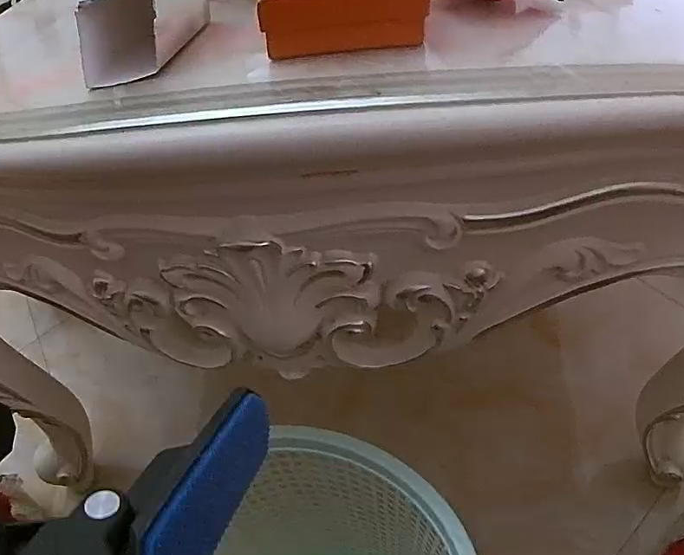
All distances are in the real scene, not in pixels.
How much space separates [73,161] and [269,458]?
0.250 metres

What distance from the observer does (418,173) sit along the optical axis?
0.754 ft

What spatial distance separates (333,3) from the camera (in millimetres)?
187

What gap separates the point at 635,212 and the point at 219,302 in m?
0.242

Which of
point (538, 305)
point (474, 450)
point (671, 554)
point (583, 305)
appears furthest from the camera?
point (583, 305)

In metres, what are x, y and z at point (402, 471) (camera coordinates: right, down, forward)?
(0.034, 0.127, 0.331)

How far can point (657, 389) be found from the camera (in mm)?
427

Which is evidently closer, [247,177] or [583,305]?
[247,177]

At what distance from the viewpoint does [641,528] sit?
45.6 cm

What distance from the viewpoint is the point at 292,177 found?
0.228 metres

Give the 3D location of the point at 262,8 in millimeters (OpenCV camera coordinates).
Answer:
(-37, -103, 189)

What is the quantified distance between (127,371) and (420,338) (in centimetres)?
53.6

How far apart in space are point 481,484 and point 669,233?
1.213 ft

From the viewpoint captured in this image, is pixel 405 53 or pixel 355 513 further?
pixel 355 513

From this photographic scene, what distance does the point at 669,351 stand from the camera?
60.1 centimetres

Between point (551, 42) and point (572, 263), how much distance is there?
0.434 ft

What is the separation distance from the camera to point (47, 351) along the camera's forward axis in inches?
29.35

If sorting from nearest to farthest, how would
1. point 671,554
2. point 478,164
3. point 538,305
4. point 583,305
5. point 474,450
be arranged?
point 478,164
point 538,305
point 671,554
point 474,450
point 583,305

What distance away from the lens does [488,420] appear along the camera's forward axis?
1.926ft

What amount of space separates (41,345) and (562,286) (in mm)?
784

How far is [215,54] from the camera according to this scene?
22.3 cm

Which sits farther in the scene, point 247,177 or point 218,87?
point 247,177

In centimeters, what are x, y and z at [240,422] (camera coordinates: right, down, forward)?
(-2.2, 3.0, 10.7)
